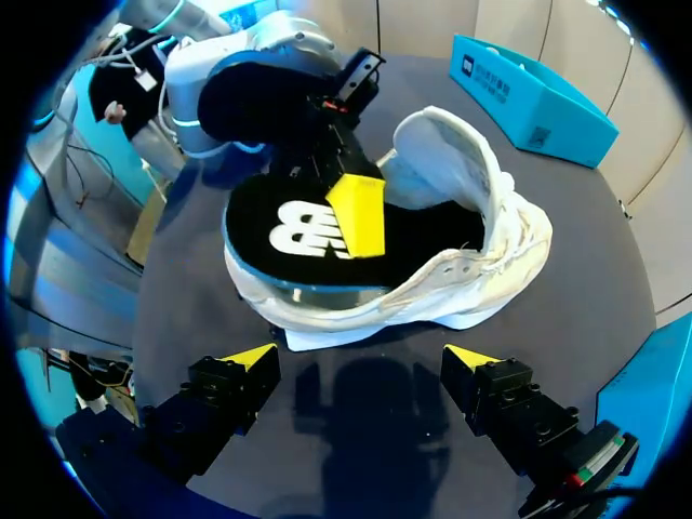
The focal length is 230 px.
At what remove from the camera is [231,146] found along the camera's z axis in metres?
0.33

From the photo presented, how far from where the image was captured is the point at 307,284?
90mm

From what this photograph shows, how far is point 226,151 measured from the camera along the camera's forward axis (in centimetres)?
32.9

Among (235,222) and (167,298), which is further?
(167,298)

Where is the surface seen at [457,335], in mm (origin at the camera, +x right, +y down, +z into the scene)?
(89, 64, 190)

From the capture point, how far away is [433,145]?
9.9 cm

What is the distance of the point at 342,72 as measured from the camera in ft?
0.34

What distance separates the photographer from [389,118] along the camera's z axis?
1.073 ft

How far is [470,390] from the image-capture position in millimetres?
74

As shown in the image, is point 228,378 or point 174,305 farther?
point 174,305

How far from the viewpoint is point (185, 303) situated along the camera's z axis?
0.22 metres

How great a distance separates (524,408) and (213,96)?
21.0 centimetres

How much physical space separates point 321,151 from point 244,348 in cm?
19.2

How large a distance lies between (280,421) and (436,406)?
0.14m

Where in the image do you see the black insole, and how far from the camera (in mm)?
[292,244], 92 mm

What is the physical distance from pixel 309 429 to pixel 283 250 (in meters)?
0.17

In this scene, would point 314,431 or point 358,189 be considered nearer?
point 358,189

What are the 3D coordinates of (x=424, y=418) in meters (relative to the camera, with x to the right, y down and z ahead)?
(0.056, 0.135, 0.163)
